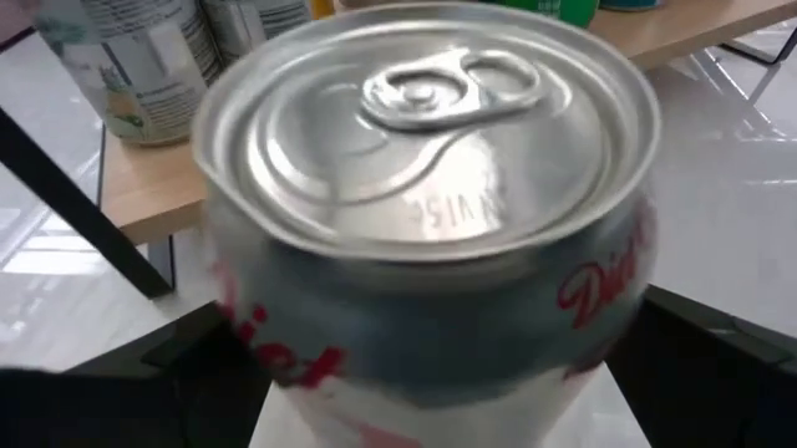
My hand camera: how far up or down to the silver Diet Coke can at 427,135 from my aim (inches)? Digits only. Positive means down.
-1.7
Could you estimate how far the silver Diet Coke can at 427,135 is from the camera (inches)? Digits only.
3.2
